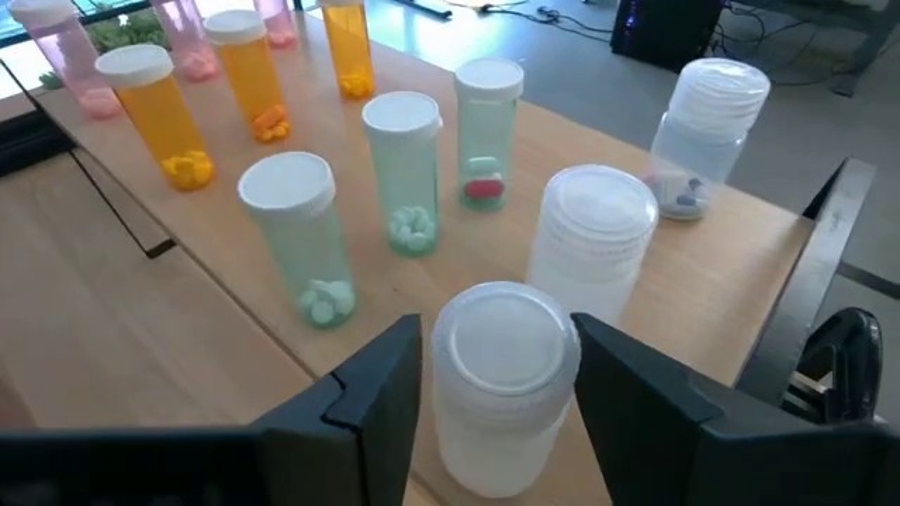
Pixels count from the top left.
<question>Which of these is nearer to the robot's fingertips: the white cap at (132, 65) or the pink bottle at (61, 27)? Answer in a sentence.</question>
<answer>I'd say the white cap.</answer>
